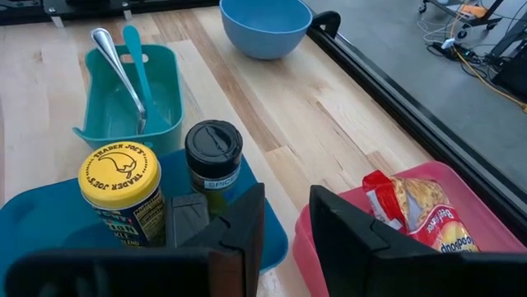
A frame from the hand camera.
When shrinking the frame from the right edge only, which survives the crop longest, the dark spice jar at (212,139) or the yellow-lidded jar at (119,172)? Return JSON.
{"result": "the yellow-lidded jar"}
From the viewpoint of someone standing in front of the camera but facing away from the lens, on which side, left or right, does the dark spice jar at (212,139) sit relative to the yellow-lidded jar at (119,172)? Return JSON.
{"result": "right"}
